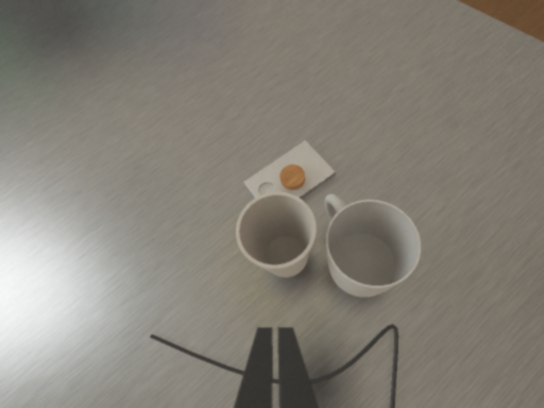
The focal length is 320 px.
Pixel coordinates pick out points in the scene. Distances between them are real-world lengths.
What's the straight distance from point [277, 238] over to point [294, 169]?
About 0.084 m
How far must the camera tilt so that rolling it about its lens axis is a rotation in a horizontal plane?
About 25 degrees
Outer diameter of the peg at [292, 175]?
About 0.030 m
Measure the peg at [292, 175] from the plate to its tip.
About 0.010 m
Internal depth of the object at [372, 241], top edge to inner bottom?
About 0.076 m
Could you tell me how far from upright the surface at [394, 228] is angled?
About 3 degrees
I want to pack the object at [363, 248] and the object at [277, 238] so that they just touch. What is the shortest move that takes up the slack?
About 0.009 m
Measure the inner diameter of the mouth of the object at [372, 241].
About 0.073 m
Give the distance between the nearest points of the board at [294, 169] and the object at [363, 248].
About 0.042 m
